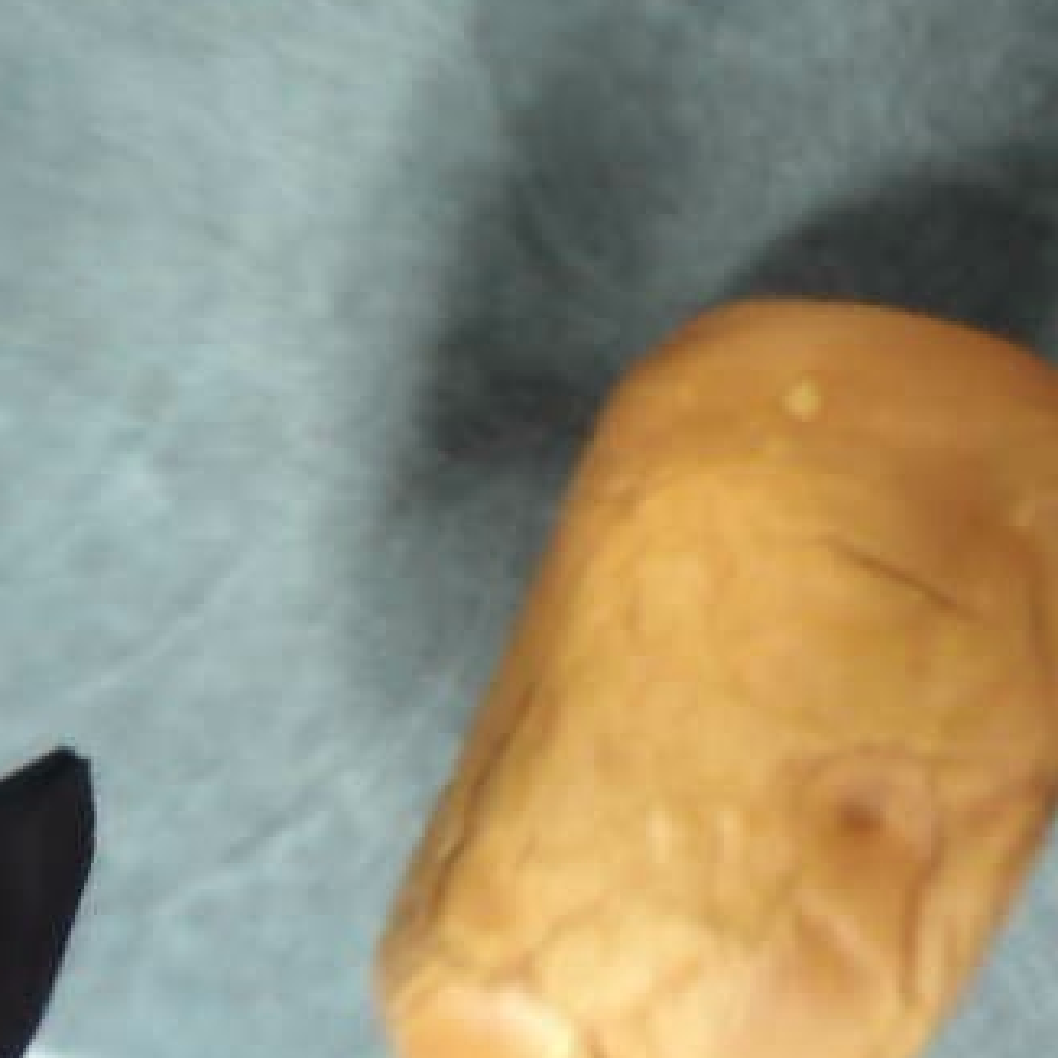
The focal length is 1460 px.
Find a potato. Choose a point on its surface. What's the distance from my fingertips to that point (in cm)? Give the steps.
Where the fingertips would meet: pixel (631, 795), depth ≈ 12.3 cm
Potato: pixel (787, 770), depth ≈ 10.8 cm
Ahead = object depth - fingertip depth = 10.8 - 12.3 = -1.5 cm
Right of the fingertips ≈ 1.1 cm
Down from the fingertips ≈ -0.5 cm
Distance = sqrt(ahead^2 + right^2 + down^2) = sqrt((-1.5)^2 + 1.1^2 + (-0.5)^2) = 1.9 cm
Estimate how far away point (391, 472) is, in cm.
15.9
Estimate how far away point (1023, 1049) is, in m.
0.167
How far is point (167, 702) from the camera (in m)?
0.169
